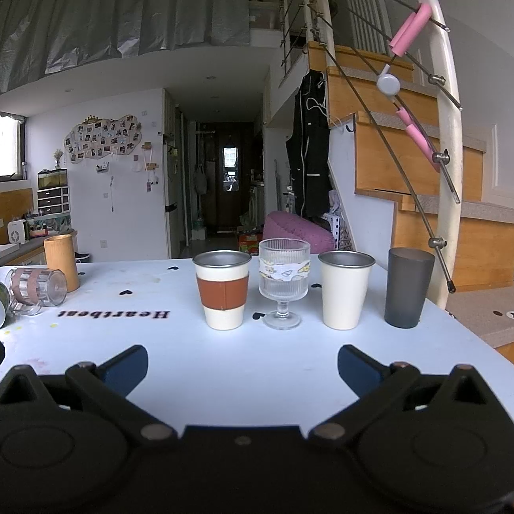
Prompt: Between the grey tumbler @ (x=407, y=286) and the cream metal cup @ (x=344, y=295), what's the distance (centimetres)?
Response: 9.7 centimetres

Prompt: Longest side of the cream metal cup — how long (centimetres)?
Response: 11.7 centimetres

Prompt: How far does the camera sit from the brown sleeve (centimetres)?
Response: 39.1 centimetres

